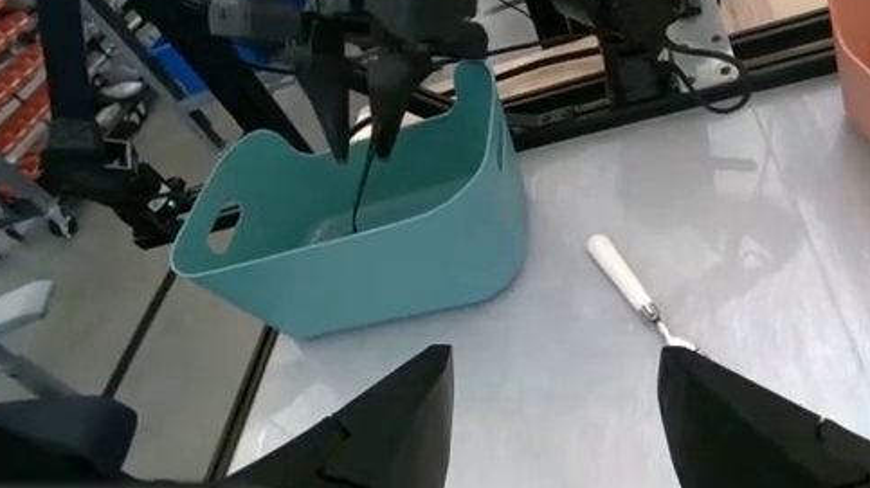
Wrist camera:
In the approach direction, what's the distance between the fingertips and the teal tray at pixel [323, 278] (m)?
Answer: Along where the gripper points, the separation between its tips and the teal tray at pixel [323, 278] is 0.297 m.
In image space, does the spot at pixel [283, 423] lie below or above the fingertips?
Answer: The spot at pixel [283, 423] appears below the fingertips in the image.
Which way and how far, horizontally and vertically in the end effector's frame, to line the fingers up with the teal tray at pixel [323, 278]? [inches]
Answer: Aligning the claw with the teal tray at pixel [323, 278] in the tool frame takes 5.6 in to the left and 3.8 in down.
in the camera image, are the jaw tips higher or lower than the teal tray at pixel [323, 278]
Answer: The jaw tips are lower in the camera image.
